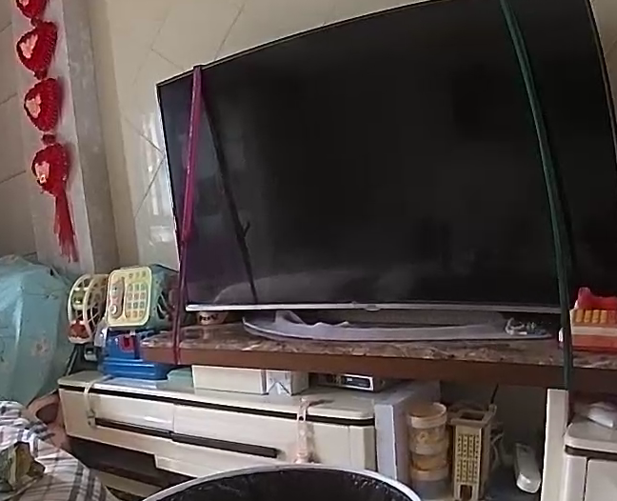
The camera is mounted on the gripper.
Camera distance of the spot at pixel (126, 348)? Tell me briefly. Estimated at 1.8 metres.
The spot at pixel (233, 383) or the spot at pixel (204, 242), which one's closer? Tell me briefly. It looks like the spot at pixel (233, 383) is nearer.
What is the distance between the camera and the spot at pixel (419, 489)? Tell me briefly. It's about 1.2 metres away.
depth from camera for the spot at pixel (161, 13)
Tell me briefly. Roughly 2.0 metres from the viewpoint.
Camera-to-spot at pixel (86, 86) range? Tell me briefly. 2.1 metres.
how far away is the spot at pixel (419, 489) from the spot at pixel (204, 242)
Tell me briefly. Roughly 0.9 metres in a straight line.
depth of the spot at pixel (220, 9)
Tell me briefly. I'd say 1.8 metres.
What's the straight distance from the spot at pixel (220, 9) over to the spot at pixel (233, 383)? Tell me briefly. Around 1.2 metres, point to point.
